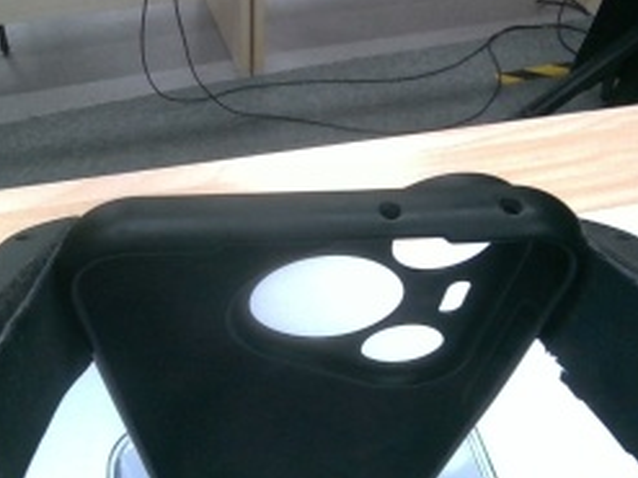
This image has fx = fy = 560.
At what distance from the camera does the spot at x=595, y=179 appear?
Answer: 0.38 metres.
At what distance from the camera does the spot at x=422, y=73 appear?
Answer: 1.66 metres.
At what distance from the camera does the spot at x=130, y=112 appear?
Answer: 1.45 metres.
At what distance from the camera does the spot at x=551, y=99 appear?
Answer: 1.46 metres.
